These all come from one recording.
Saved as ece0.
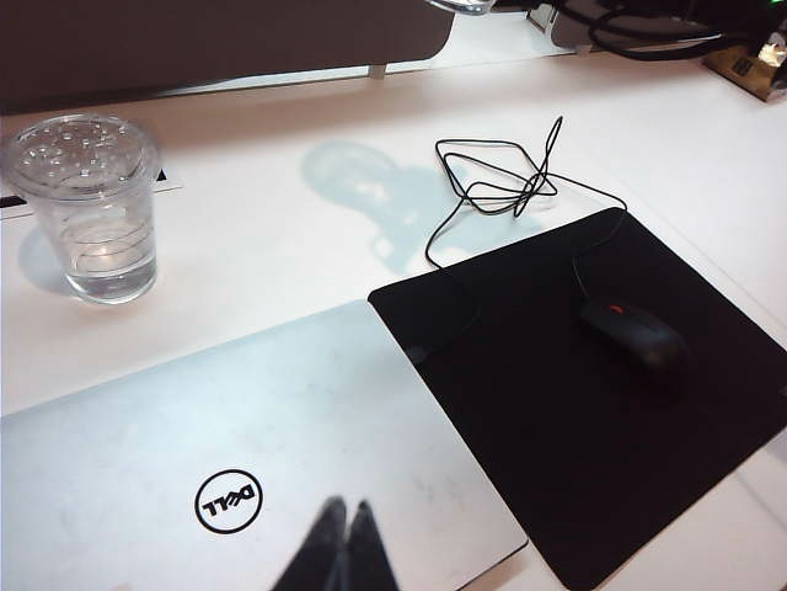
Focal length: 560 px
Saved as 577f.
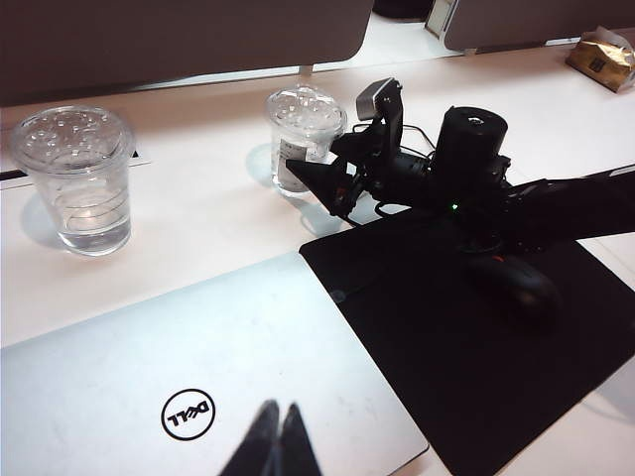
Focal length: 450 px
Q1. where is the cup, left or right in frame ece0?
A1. Left.

